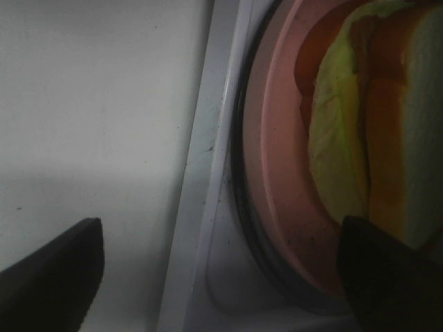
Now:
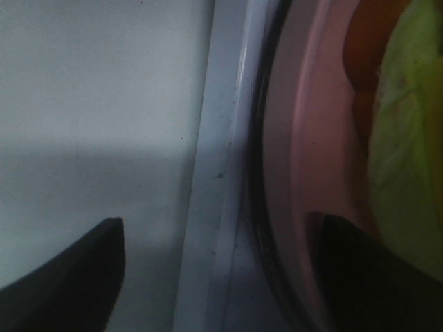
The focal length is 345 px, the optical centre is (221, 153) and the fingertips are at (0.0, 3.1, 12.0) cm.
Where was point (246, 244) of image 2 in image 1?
[226, 201]
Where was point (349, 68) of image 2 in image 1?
[298, 81]
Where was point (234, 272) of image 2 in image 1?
[217, 220]
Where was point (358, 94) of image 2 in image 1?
[304, 98]
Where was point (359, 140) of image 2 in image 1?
[304, 129]
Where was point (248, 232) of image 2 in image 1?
[229, 192]
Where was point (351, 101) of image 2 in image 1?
[299, 102]
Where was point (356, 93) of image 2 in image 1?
[302, 97]
